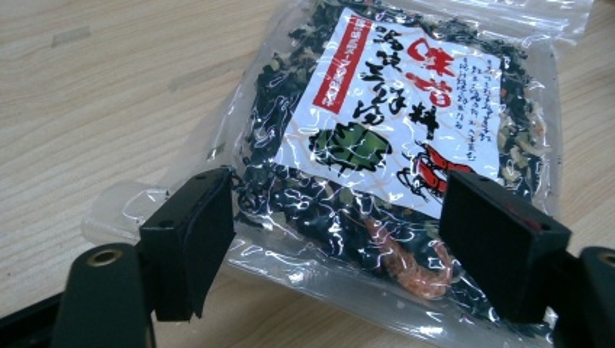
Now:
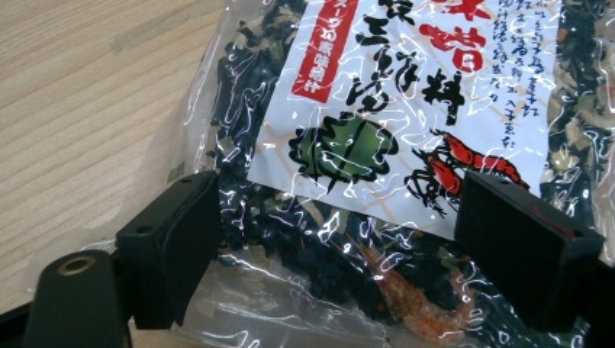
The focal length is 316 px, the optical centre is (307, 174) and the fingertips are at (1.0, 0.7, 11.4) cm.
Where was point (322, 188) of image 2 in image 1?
[334, 172]
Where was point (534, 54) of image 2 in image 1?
[485, 102]
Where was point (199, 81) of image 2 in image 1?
[242, 88]
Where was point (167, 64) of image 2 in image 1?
[210, 101]
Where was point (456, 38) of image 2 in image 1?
[431, 84]
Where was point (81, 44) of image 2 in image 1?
[146, 84]
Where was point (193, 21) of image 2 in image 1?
[233, 72]
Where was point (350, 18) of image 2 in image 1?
[356, 61]
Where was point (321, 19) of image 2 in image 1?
[335, 59]
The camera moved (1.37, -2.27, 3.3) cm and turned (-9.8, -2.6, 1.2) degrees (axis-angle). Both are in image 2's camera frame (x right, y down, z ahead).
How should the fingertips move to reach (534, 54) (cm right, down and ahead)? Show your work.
Match in image 1: (485, 102)
Lens distortion: small
Without the rotation = (485, 102) rotated by (9.8, 2.6, -1.2) degrees = (513, 35)
Shift in x = 513 − 534 = -21 px
Pixels from centre = 513 − 307 = 206 px
Depth = (focal length × move right − pixels from centre × move ahead) / shift = (316 × 1.37 − 206 × 3.3) / (-21) = (432.92 − 679.8) / (-21) = -246.88 / (-21) = 11.8 cm
Right of the camera = (x − centre x) × depth / focal length = (534 − 307) × 11.8 / 316 = 8.5 cm
Down from the camera = (y − centre y) × depth / focal length = (54 − 174) × 11.8 / 316 = -4.5 cm
From the fingertips = (right, down, depth) − fingertips = (8.5, -4.5, 11.8) − (1.0, 0.7, 11.4) = (7.5, -5.2, 0.4) cm
Is that point where the fingertips would close? no
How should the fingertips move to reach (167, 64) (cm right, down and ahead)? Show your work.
Match in image 1: (210, 101)
Lens distortion: small
Without the rotation = (210, 101) rotated by (9.8, 2.6, -1.2) degrees = (218, 45)
Shift in x = 218 − 167 = 51 px
Pixels from centre = 218 − 307 = -89 px
Depth = (focal length × move right − pixels from centre × move ahead) / shift = (316 × 1.37 − (-89) × 3.3) / 51 = (432.92 − (-293.7)) / 51 = 726.62 / 51 = 14.2 cm
Right of the camera = (x − centre x) × depth / focal length = (167 − 307) × 14.2 / 316 = -6.3 cm
Down from the camera = (y − centre y) × depth / focal length = (64 − 174) × 14.2 / 316 = -4.9 cm
From the fingertips = (right, down, depth) − fingertips = (-6.3, -4.9, 14.2) − (1.0, 0.7, 11.4) = (-7.3, -5.6, 2.8) cm
Is that point where the fingertips would close? no
